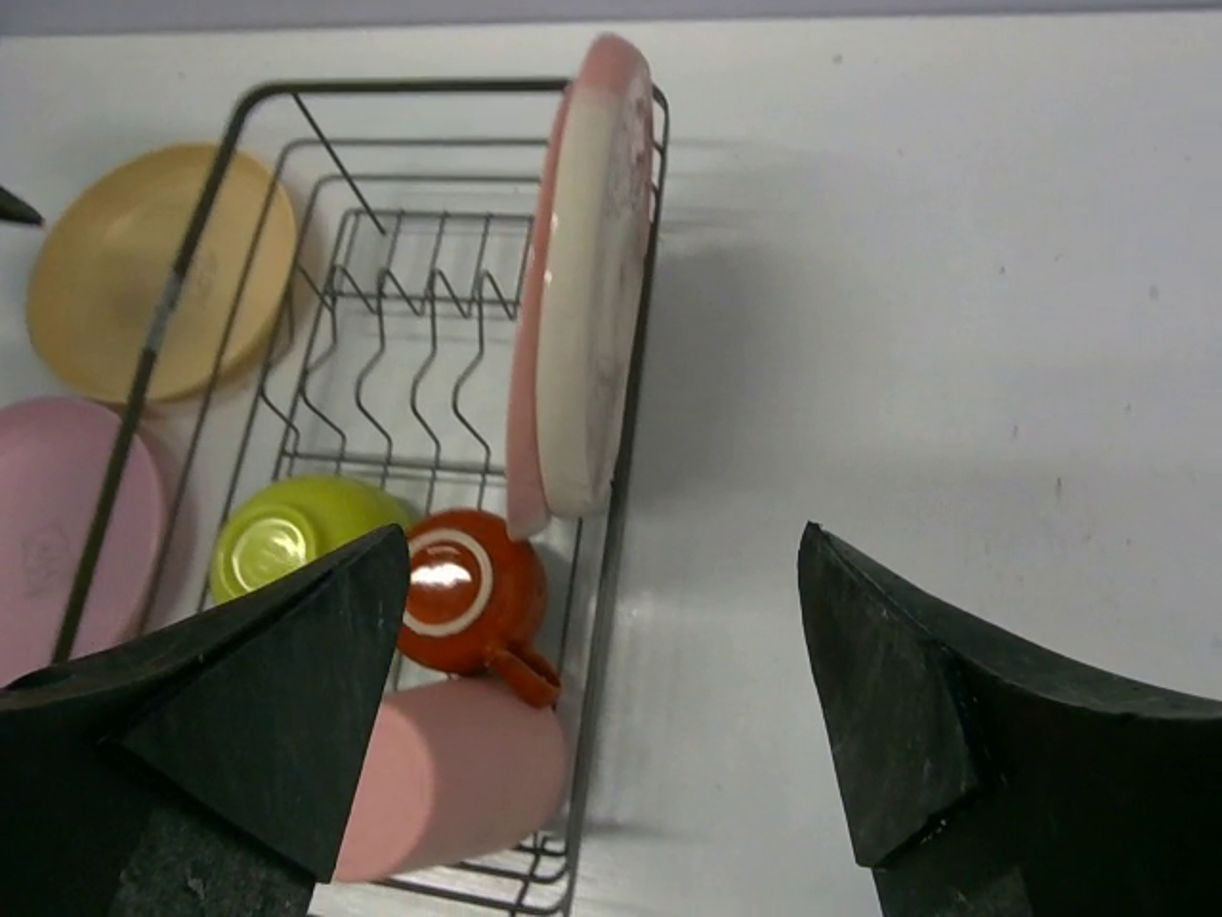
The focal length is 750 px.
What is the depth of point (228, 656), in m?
0.085
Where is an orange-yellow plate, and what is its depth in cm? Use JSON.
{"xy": [100, 277], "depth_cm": 54.1}
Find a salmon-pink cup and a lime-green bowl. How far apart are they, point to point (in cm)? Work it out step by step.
Salmon-pink cup: pixel (464, 772), depth ≈ 27.8 cm
Lime-green bowl: pixel (302, 516), depth ≈ 37.5 cm
Gap in the image plane ≈ 13.4 cm
Depth gap = 37.5 - 27.8 = 9.7 cm
Distance = sqrt(gap in the image plane^2 + depth gap^2) = sqrt(13.4^2 + 9.7^2) = 16.5 cm
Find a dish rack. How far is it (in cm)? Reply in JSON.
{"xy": [379, 381], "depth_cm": 48.3}
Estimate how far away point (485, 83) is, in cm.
40.0
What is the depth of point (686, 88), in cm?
51.9
